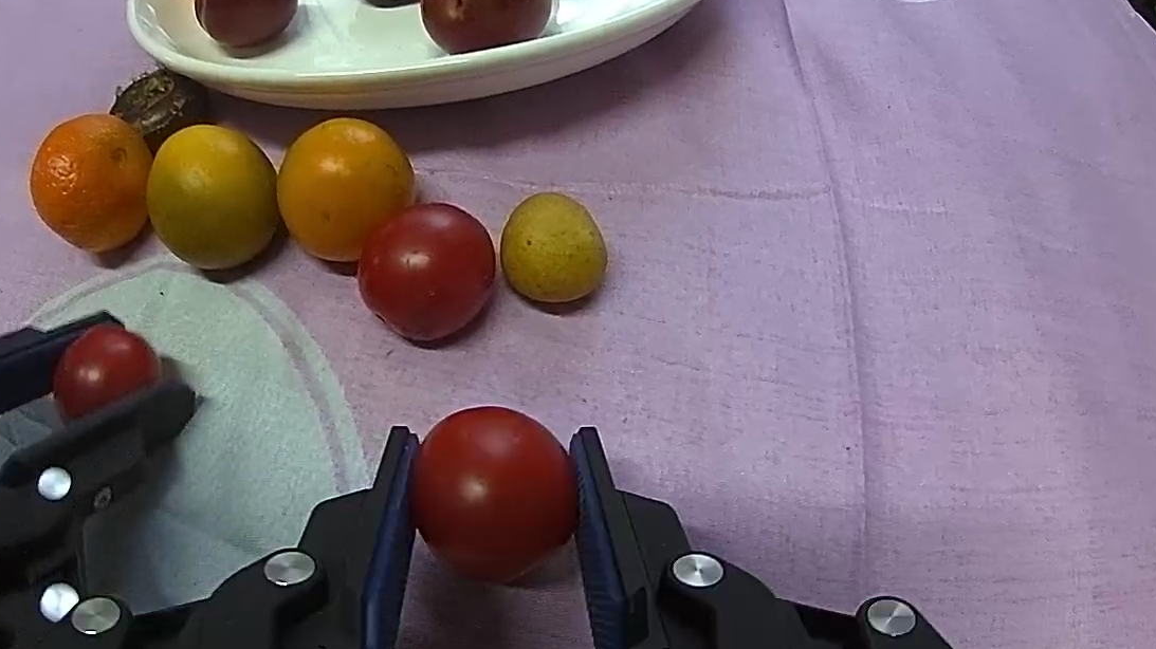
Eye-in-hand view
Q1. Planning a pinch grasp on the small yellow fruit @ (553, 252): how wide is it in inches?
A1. 0.9

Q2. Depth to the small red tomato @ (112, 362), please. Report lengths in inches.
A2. 5.4

